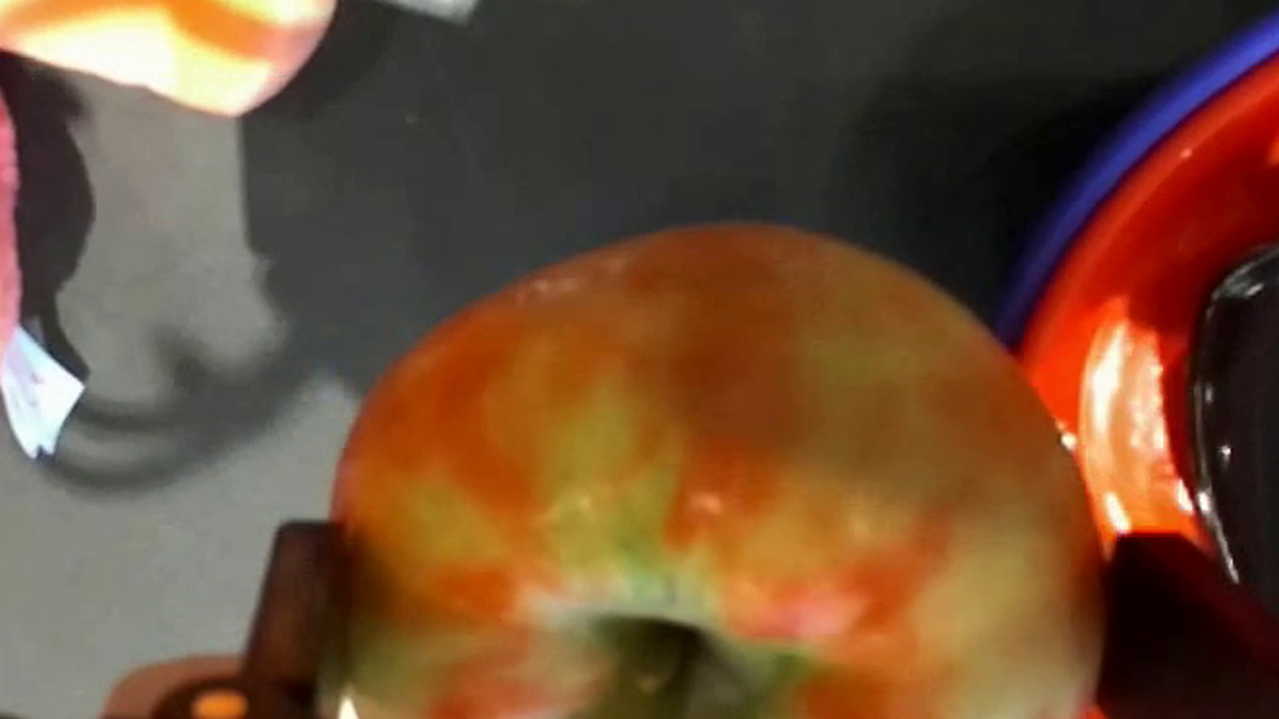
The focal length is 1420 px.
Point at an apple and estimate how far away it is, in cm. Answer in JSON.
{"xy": [711, 513], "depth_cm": 13.4}
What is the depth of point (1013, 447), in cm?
13.9
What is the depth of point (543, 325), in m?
0.14
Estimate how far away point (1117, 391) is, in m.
0.23
